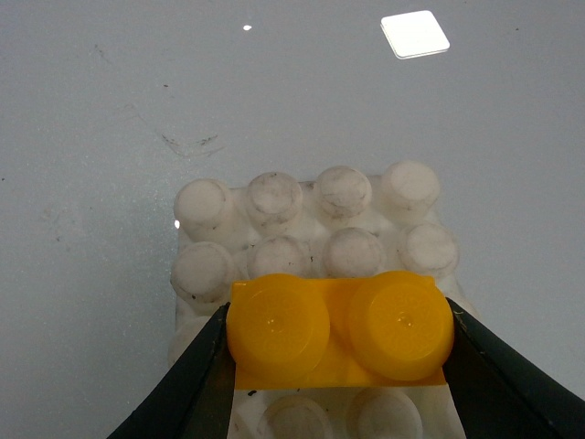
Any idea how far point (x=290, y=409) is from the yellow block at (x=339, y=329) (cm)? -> I get 4.9 centimetres.
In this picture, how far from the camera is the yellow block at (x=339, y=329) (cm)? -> It's about 10.0 centimetres away.
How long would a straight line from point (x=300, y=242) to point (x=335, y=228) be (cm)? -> approx 1.8 centimetres
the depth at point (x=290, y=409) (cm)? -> Looks like 13.0 centimetres.
